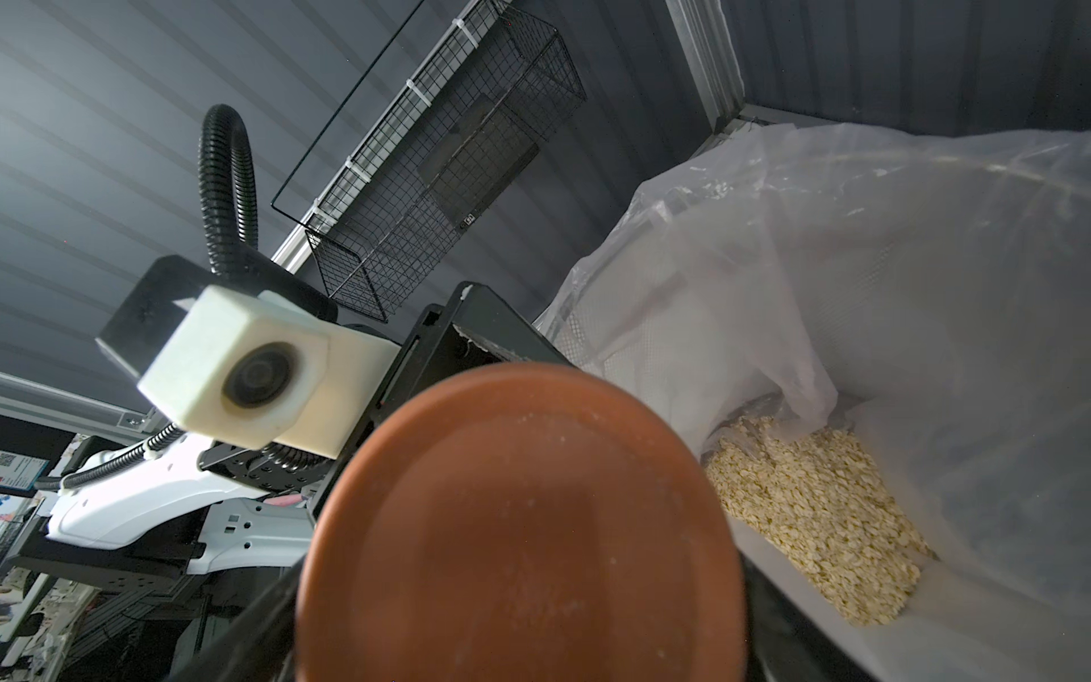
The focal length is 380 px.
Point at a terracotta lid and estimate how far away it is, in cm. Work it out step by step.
Pixel: (524, 548)
Opposite edges: (320, 522), (725, 522)
Size in pixels = 725 - 320 = 405 px
Real size ≈ 7.2 cm
Distance from the camera = focal length · real size / size in pixels = 380 · 7.2 / 405 = 6.8 cm
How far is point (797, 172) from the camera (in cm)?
18.1
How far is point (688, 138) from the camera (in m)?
0.690
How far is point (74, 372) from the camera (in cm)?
53.9
